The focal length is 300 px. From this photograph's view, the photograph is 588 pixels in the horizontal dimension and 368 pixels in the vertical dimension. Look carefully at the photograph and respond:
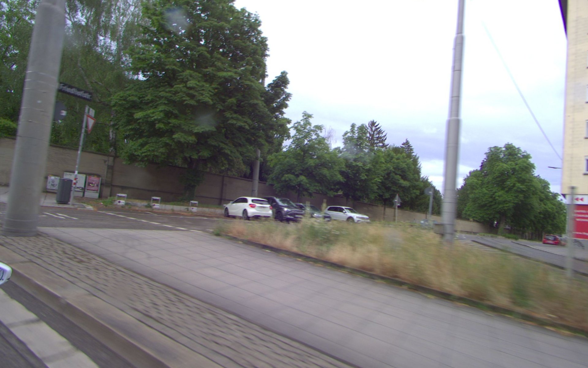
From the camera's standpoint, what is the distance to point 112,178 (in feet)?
69.6

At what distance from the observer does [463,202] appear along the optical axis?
255ft

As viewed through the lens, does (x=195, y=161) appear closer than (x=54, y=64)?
No

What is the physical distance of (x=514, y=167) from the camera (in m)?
56.8

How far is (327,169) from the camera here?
25.8 meters

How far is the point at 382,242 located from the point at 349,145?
23.8 m

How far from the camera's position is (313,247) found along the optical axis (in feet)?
24.5

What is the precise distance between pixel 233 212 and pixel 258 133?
5.99m

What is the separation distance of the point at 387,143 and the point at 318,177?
2156 inches

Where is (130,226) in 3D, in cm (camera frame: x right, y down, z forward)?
(-509, 102, 933)

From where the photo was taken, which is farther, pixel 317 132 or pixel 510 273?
pixel 317 132

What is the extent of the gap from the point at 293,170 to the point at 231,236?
62.7 feet

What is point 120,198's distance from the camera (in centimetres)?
1935

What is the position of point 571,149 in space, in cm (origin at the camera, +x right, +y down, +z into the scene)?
(2189, -323, 2391)

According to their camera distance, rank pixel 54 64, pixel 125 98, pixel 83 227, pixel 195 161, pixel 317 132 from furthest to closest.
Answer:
pixel 317 132 → pixel 195 161 → pixel 125 98 → pixel 83 227 → pixel 54 64

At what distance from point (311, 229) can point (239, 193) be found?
63.6ft

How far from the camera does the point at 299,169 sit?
86.7 ft

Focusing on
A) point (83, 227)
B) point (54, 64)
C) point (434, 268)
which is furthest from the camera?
point (83, 227)

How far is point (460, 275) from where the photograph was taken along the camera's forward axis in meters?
6.35

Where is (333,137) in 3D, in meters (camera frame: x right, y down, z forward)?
(5.35, -7.41, 42.39)

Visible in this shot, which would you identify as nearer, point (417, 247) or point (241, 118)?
point (417, 247)

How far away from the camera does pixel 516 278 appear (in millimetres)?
5769

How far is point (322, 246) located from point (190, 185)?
1474 centimetres
